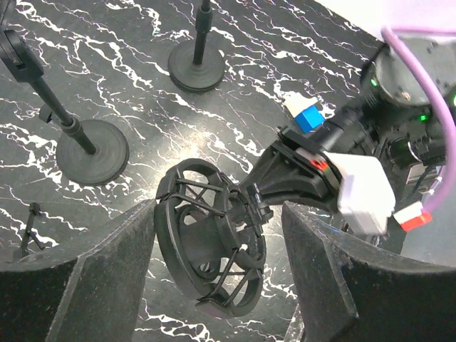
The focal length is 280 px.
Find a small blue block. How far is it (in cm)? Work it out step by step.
Location: (309, 119)
Opposite edges: (300, 126), (318, 112)
Apparent size = √((318 - 300)² + (126 - 112)²) = 23 px
True size ≈ 4.2 cm
Depth = focal length · true size / apparent size = 280 · 4.2 / 23 = 51.1 cm
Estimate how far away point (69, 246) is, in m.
0.084
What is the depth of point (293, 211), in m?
0.126
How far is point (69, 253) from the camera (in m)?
0.077
